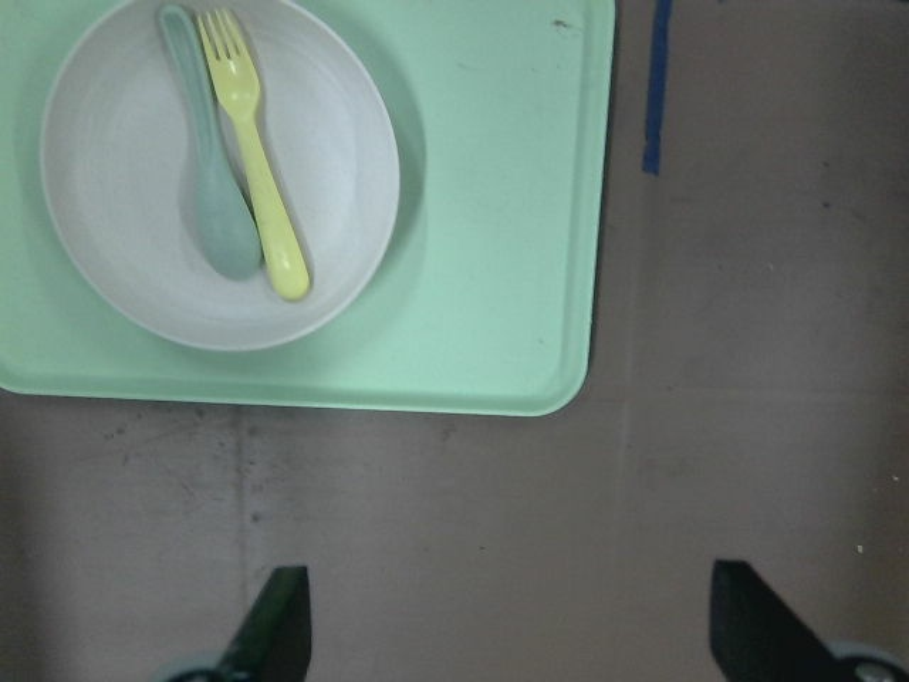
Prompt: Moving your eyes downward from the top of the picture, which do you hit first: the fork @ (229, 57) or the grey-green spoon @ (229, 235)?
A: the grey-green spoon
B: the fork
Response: B

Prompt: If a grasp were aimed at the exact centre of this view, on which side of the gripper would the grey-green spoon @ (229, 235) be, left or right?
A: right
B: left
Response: B

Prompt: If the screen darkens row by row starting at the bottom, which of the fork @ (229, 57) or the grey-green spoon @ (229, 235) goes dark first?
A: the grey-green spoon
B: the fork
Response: A

